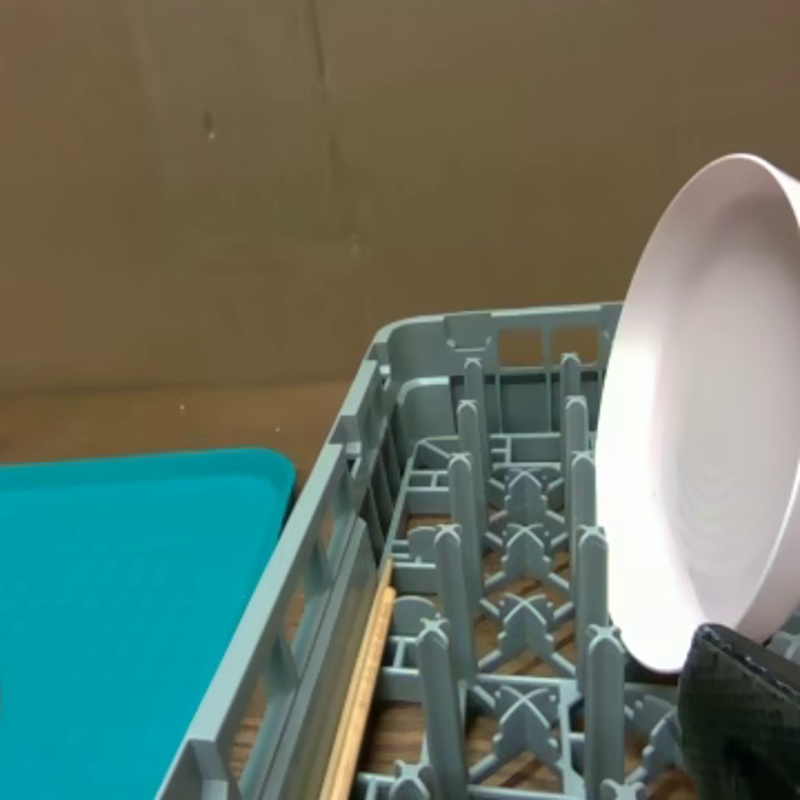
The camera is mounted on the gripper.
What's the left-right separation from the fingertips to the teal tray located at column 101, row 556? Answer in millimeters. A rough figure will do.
left by 151 mm
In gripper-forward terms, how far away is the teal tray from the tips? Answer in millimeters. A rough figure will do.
305 mm
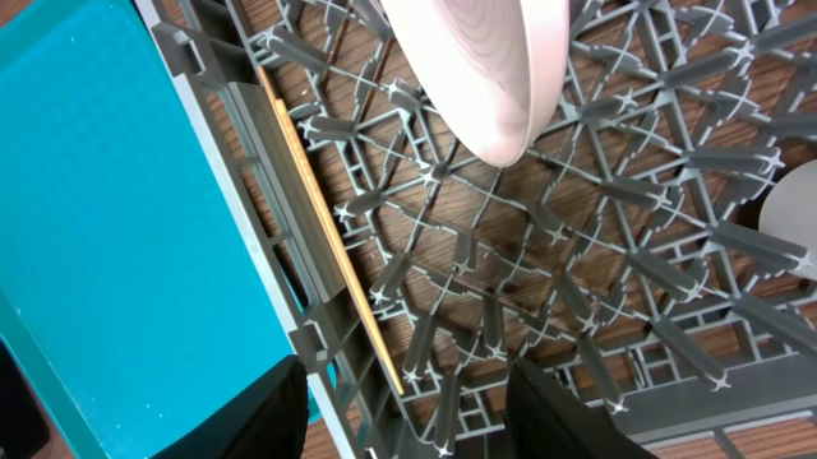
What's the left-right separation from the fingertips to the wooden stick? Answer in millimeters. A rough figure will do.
left by 91 mm
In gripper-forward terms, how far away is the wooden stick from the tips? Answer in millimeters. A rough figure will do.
231 mm
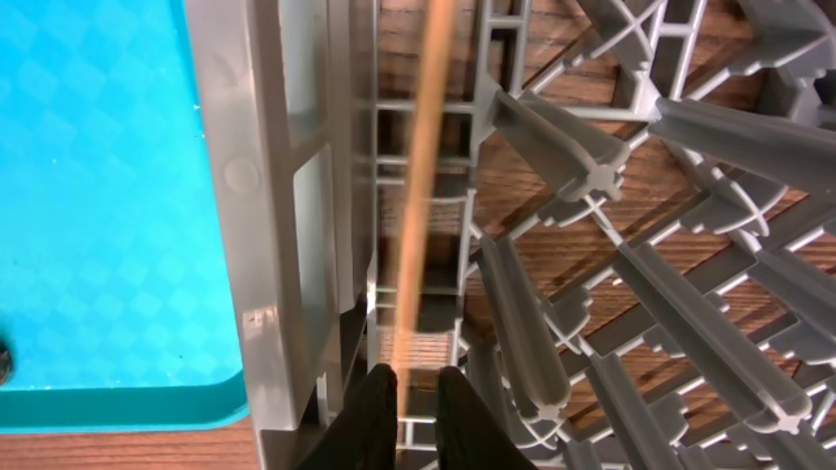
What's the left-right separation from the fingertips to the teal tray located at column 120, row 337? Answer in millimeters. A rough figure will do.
left by 142 mm
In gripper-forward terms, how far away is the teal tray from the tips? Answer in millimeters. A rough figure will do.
90 mm
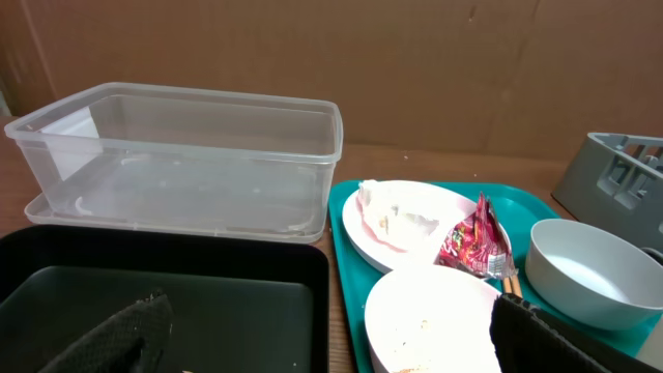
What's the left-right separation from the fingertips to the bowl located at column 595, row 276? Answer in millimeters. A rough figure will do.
right by 282 mm
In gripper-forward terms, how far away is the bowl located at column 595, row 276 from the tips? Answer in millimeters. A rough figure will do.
209 mm
